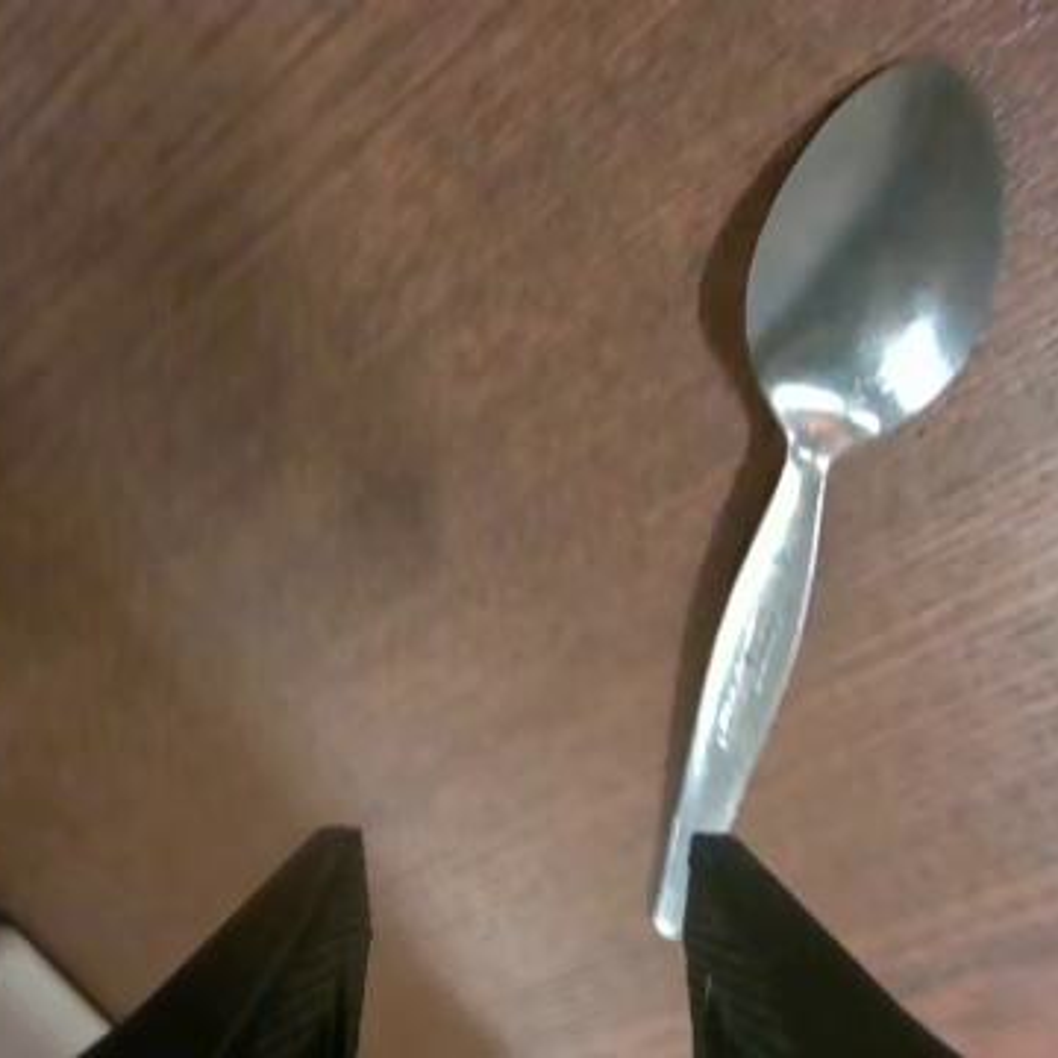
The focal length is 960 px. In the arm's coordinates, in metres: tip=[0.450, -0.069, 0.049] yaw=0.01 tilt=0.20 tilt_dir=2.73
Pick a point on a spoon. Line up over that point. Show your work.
Spoon: pixel (880, 239)
Going straight down, the gripper lands at: (580, 633)
Offset right in the picture: about 0.036 m
Offset up in the picture: about 0.059 m
Picture right, in the arm's axes = (cos(yaw), sin(yaw)) = (cos(0.01), sin(0.01)) = (1.000, 0.010)
Picture up, in the arm's axes = (-sin(yaw), cos(yaw)) = (-0.010, 1.000)
Move = offset right * picture right + offset up * picture up = 0.036 * (1.000, 0.010) + 0.059 * (-0.010, 1.000) = (0.035, 0.059) m
New position = tip + move = (0.450, -0.069) + (0.035, 0.059) = (0.485, -0.010) m
Length of the move = sqrt(0.035^2 + 0.059^2) = 0.069 m
Already lined up (within 0.02 m)? 0.069 >= 0.02, so no
